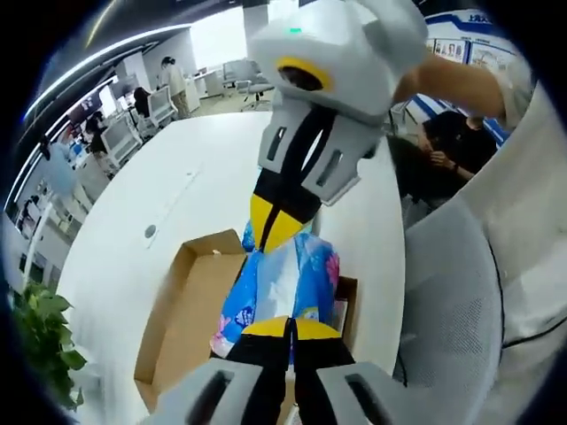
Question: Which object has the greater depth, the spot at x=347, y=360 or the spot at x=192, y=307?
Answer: spot at x=192, y=307

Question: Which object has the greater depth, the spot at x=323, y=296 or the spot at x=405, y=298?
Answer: spot at x=405, y=298

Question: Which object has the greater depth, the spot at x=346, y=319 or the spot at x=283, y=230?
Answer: spot at x=346, y=319

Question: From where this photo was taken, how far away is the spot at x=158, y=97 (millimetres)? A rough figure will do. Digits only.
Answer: 1541

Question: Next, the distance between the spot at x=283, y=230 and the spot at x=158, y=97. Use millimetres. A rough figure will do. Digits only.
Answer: 2938

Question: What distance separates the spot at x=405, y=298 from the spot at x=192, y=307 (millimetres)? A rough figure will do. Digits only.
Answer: 390

